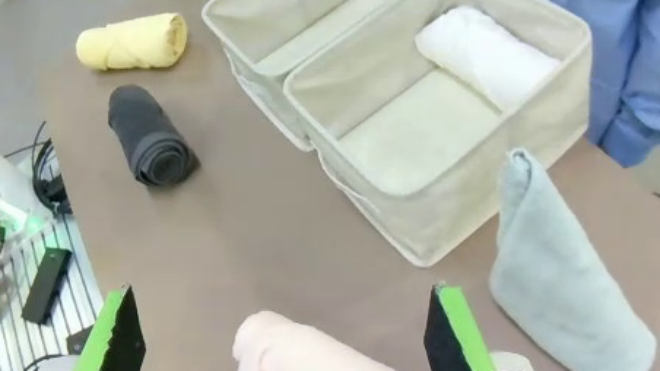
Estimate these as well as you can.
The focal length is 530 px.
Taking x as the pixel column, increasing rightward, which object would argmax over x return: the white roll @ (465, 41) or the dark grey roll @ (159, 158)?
The white roll

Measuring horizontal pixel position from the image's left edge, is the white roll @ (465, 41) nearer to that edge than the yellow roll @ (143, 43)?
No

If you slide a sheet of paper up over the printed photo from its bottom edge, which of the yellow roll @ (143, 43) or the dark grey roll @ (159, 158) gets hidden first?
The dark grey roll

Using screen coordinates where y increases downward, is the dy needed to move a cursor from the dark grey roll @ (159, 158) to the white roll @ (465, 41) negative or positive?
Negative

